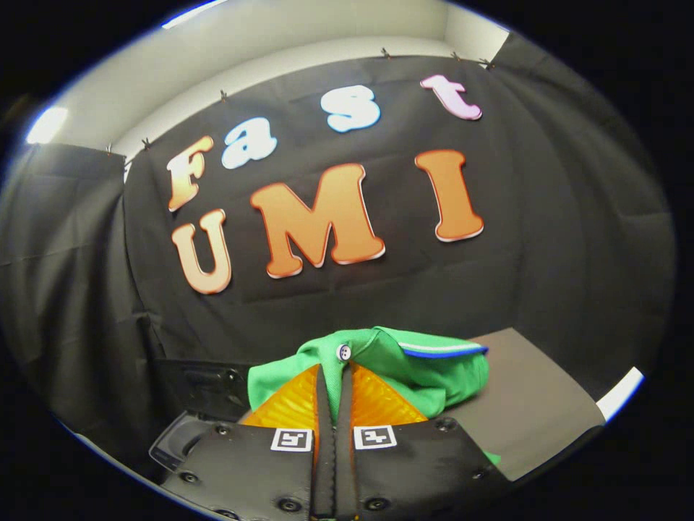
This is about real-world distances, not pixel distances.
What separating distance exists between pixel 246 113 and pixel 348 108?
48.4cm

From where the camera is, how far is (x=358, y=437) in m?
0.06

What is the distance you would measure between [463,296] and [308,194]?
62.4 cm

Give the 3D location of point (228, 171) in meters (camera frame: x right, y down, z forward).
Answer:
(-0.473, -0.424, 0.815)

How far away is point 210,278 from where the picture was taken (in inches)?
33.62

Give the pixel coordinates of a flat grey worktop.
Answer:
(530, 391)

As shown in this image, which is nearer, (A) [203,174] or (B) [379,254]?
(B) [379,254]

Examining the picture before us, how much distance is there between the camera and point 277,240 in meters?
0.77

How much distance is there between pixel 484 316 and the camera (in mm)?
674

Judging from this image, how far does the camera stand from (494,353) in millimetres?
266

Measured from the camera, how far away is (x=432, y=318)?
707mm

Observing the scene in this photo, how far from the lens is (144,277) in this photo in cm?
86.5

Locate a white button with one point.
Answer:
(343, 352)

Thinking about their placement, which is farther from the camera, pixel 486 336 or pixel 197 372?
pixel 197 372

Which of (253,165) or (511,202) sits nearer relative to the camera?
(511,202)

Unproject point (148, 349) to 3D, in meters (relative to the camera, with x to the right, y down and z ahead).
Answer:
(-0.961, 0.485, 0.765)

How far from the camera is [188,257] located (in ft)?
2.86

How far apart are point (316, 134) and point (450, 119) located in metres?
0.49

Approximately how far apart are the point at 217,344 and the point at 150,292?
1.553 feet
